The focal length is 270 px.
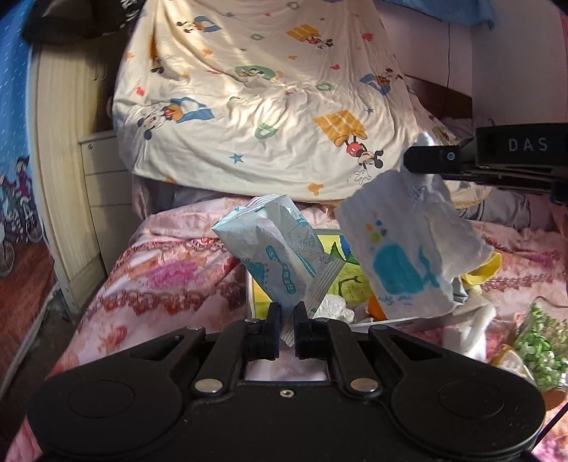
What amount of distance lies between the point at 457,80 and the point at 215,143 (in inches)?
60.27

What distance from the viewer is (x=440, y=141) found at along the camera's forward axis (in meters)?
0.621

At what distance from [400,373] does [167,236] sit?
0.526m

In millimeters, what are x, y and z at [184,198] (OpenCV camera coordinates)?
(-223, -102, 544)

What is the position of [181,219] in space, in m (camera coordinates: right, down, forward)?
(-0.211, -0.051, 0.505)

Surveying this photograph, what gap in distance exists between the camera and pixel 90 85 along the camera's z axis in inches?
28.02

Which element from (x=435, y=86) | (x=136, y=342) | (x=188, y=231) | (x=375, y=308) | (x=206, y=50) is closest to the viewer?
(x=136, y=342)

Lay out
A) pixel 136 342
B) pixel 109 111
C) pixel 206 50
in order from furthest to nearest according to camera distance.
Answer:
1. pixel 109 111
2. pixel 206 50
3. pixel 136 342

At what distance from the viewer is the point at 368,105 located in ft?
2.061

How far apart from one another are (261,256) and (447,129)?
2.688 ft

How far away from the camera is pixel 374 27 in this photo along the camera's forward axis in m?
0.738

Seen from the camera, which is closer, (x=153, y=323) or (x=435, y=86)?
(x=153, y=323)

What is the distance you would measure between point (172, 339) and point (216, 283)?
1.055 ft

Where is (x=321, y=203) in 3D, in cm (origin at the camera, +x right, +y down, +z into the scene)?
(7.9, -9.5, 59.4)

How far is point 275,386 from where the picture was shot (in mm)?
61

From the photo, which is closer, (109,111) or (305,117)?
(305,117)

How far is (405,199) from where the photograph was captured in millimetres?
195

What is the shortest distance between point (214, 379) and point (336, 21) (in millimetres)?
1180

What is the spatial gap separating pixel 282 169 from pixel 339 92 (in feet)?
1.105

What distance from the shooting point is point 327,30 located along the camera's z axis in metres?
0.767

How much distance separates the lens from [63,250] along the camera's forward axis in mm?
738

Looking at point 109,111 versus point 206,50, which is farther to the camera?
point 109,111

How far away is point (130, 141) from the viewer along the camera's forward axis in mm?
522
